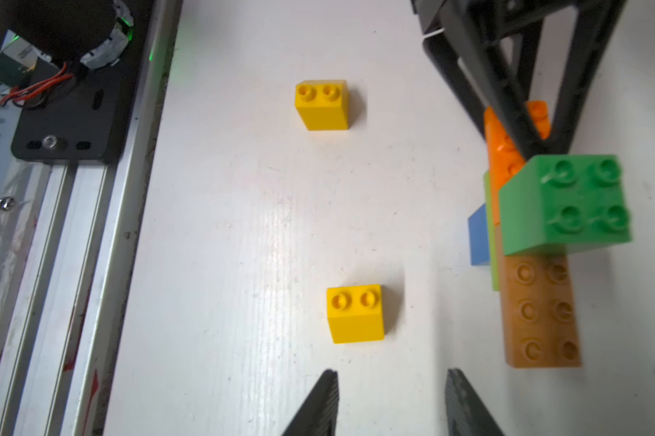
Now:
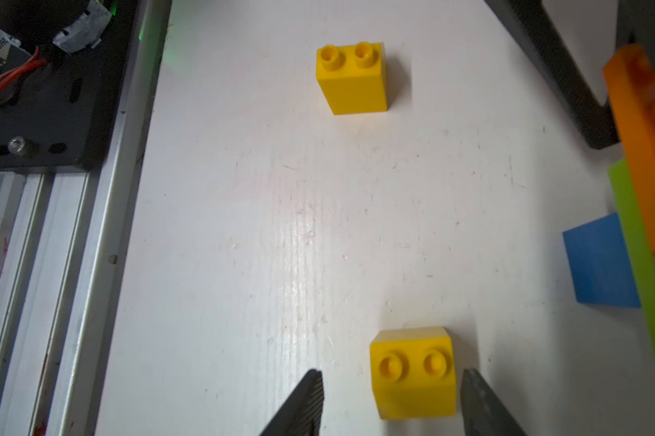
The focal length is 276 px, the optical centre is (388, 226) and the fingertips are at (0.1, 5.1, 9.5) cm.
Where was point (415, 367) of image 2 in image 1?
[355, 301]
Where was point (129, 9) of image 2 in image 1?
[142, 35]
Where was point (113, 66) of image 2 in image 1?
[129, 81]
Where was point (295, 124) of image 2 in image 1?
[277, 137]
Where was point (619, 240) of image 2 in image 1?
[485, 220]
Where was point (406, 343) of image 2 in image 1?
[350, 288]
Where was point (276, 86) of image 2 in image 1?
[263, 106]
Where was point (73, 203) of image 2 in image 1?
[94, 189]
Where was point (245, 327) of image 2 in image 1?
[236, 286]
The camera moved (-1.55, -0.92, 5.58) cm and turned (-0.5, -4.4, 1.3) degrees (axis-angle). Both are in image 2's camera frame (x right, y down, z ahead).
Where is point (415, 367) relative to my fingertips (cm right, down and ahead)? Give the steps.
Match in image 1: (355, 301)
Lens distortion: small
With the camera's turn undone = (355, 301) rotated by (0.5, 4.4, -1.3) degrees = (378, 298)
Parallax in y = 298 - 367 = -69 px
Pixels from centre = 298 - 226 = 72 px
Depth = (focal length * move down - pixels from centre * move ahead) / parallax = (276 * (-0.92) - 72 * 5.58) / (-69) = (-253.92 - 401.76) / (-69) = -655.68 / (-69) = 9.5 cm
Right of the camera: about 0.9 cm
Down from the camera: about 4.6 cm
From the fingertips = (right, down, depth) - fingertips = (0.9, 4.6, 9.5) - (0.1, 5.1, 9.5) = (0.8, -0.5, 0.0) cm
Is that point where the fingertips would close? yes
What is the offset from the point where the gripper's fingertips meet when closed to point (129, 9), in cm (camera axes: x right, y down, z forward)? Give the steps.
Match in image 1: (142, 35)
Lens distortion: small
With the camera's turn undone = (142, 35) rotated by (0.5, 4.4, -1.3) degrees = (172, 49)
Parallax in x = 172 - 129 = 43 px
Pixels from centre = 172 - 388 = -216 px
Depth = (focal length * move right - pixels from centre * move ahead) / parallax = (276 * (-1.55) - (-216) * 5.58) / 43 = (-427.8 - (-1205.28)) / 43 = 777.48 / 43 = 18.1 cm
Right of the camera: about -17.1 cm
Down from the camera: about -13.3 cm
From the fingertips = (right, down, depth) - fingertips = (-17.1, -13.3, 18.1) - (0.1, 5.1, 9.5) = (-17.2, -18.4, 8.6) cm
Is that point where the fingertips would close? no
